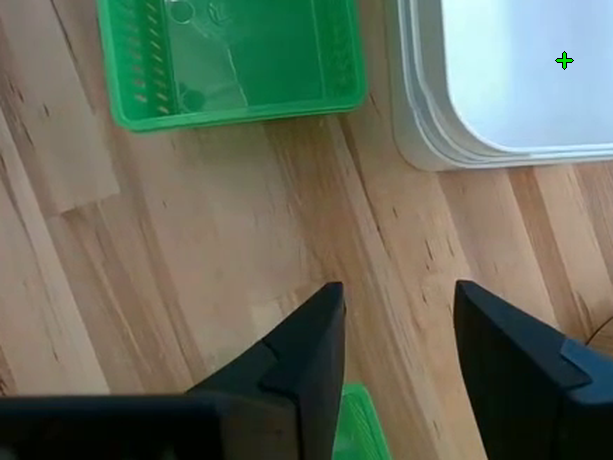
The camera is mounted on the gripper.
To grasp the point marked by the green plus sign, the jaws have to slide right.
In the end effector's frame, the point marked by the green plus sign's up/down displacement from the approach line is 5.1 cm up.
